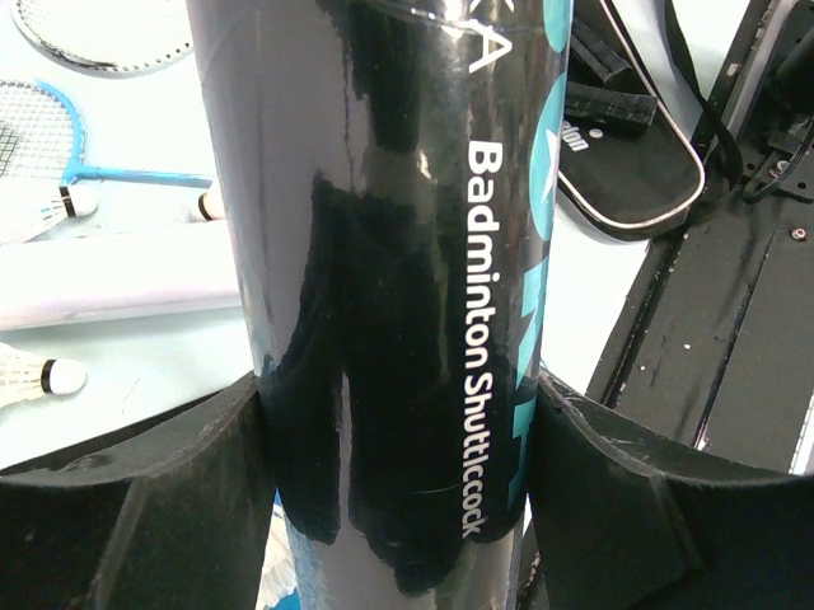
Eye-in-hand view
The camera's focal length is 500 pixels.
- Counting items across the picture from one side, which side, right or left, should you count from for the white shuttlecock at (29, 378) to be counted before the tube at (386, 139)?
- left
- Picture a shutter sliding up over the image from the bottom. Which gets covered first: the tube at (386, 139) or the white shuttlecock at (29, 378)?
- the white shuttlecock
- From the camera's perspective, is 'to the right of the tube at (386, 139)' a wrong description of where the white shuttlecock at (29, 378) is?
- yes
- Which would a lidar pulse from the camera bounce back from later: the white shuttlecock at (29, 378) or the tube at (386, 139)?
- the white shuttlecock
